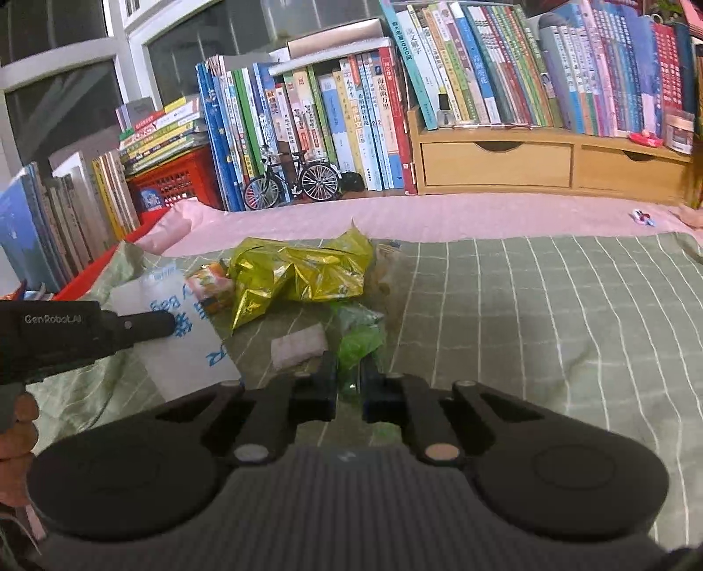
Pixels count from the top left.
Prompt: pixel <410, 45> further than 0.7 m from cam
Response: Nope

